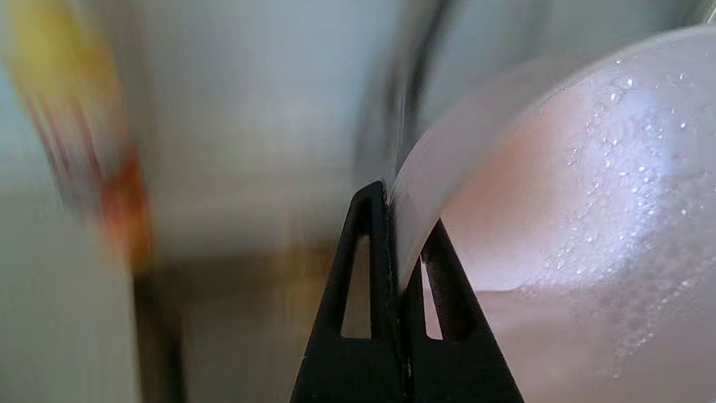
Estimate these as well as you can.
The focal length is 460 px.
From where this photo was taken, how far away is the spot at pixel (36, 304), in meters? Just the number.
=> 0.356
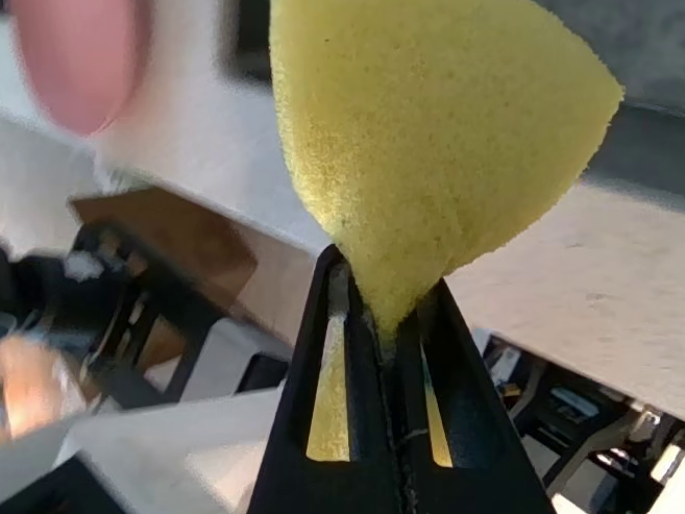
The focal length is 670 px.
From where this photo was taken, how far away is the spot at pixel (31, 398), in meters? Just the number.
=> 3.274
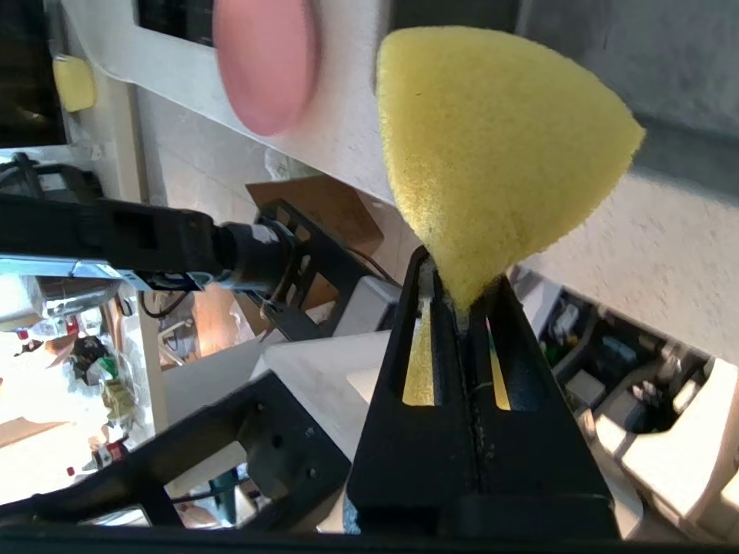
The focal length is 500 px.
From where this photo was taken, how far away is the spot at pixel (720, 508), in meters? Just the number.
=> 1.158
